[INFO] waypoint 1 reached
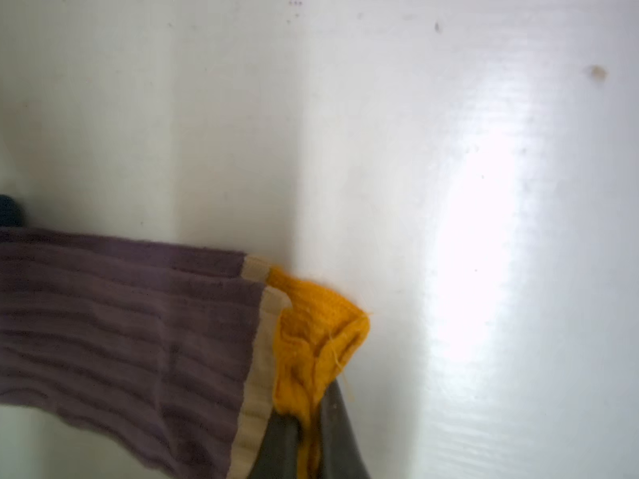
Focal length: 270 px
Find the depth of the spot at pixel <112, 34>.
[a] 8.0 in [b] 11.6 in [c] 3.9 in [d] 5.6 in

[c]

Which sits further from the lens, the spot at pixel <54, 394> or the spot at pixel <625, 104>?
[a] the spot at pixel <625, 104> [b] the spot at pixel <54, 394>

[b]

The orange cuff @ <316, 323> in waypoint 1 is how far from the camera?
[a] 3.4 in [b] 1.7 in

[a]

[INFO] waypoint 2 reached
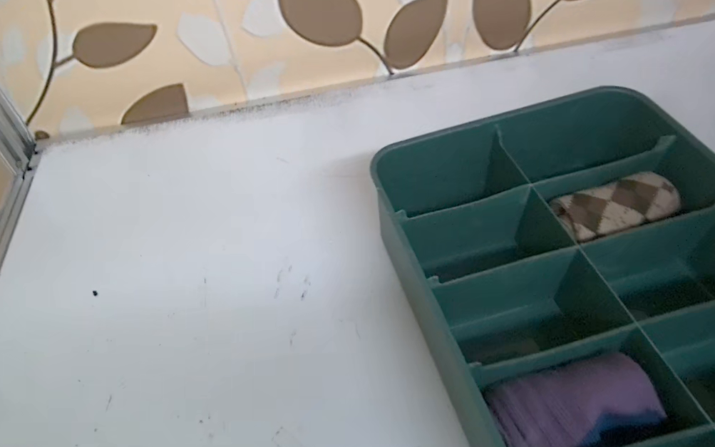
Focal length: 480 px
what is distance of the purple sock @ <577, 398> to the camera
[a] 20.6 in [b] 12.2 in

[b]

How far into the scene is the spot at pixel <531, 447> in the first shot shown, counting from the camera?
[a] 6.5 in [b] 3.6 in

[b]

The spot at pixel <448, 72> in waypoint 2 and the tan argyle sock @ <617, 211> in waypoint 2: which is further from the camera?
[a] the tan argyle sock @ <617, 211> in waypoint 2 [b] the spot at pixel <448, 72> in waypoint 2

[b]

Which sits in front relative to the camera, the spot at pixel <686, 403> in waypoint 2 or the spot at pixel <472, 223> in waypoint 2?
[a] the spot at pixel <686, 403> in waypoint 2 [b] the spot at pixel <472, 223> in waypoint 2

[a]

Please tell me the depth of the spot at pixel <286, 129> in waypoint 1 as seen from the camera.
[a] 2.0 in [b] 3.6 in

[b]

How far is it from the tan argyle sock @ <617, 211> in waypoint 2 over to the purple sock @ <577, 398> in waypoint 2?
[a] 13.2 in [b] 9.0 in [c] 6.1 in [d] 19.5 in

[c]

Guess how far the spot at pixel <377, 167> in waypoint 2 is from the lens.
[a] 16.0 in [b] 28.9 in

[a]

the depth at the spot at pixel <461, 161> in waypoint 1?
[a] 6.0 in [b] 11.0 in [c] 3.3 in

[c]

